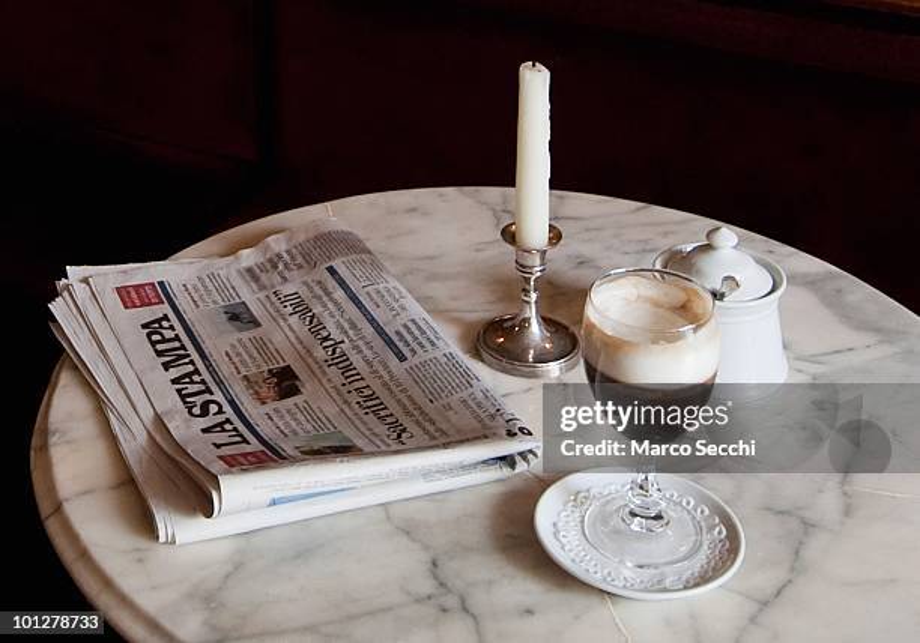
Quick check: the white candle wider than 3.1 centimeters? True or false? False
Longest side of the glass of layered coffee — how long? Somewhere around 16.0 centimeters.
Does the silver candlestick holder measure wider than 13 centimeters across? True or false? False
Sanity check: how long is the white candle really? Best guess, 11.1 centimeters.
length the silver candlestick holder please 9.4 centimeters.
Compute the real length of the white ceramic saucer. around 11.4 centimeters
I'm wondering how far the white candle @ (532, 158) is from the white ceramic saucer @ (600, 567). It's about 26.5 centimeters.
